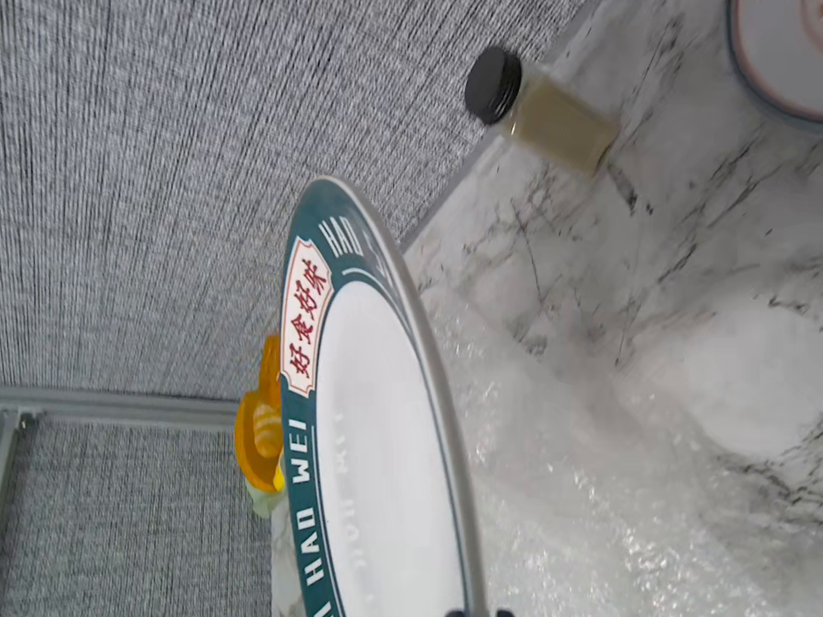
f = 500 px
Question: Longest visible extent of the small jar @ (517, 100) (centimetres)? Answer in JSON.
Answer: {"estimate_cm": 10.9}

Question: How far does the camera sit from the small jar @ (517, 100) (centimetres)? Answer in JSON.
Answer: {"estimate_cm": 31.5}

